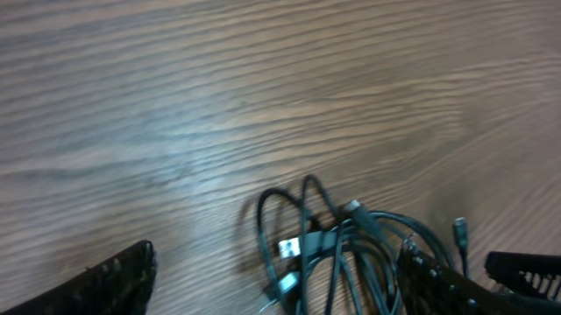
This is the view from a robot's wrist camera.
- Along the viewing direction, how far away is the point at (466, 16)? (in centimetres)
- 35.0 cm
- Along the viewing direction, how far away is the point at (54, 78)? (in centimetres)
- 16.9 cm
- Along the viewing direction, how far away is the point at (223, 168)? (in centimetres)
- 19.9 cm
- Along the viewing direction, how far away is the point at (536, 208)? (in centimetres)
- 33.8 cm
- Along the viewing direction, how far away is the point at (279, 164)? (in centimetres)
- 21.6 cm
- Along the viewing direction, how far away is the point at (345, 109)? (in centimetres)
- 25.0 cm
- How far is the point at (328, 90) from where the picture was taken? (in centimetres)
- 24.6 cm
